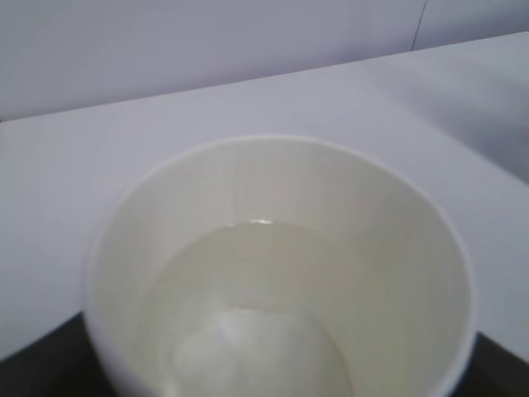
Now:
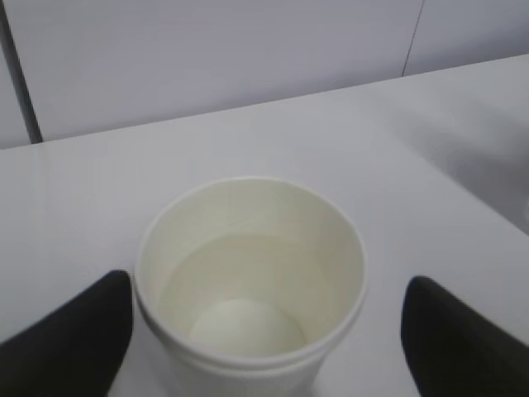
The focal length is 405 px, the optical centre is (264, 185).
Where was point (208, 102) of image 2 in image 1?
[199, 77]
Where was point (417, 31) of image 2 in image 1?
[428, 0]
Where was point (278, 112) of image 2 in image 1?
[278, 88]
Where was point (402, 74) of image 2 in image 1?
[412, 48]
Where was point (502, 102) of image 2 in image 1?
[523, 77]
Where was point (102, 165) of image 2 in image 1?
[75, 146]
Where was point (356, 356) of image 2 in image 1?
hidden
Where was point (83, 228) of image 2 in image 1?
[49, 221]
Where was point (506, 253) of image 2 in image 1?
out of view
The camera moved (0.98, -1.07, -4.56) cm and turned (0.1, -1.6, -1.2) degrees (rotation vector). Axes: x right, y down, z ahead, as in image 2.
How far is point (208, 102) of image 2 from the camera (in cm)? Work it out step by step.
In image 1: (199, 77)
Lens distortion: small
Without the rotation = (199, 77) rotated by (-0.1, 1.6, 1.2) degrees = (213, 77)
Disparity in y = 77 - 102 = -25 px
Pixels from centre = 77 - 185 = -108 px
Depth = (focal length * move down - pixels from centre * move ahead) / disparity = (405 * (-1.07) - (-108) * (-4.56)) / (-25) = (-433.35 - 492.48) / (-25) = -925.83 / (-25) = 37.0 cm
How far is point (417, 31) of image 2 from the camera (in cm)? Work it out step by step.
In image 1: (428, 0)
Lens distortion: small
Without the rotation = (428, 0) rotated by (-0.1, 1.6, 1.2) degrees = (445, 2)
Disparity in y = 2 - 31 = -29 px
Pixels from centre = 2 - 185 = -183 px
Depth = (focal length * move down - pixels from centre * move ahead) / disparity = (405 * (-1.07) - (-183) * (-4.56)) / (-29) = (-433.35 - 834.48) / (-29) = -1267.83 / (-29) = 43.7 cm
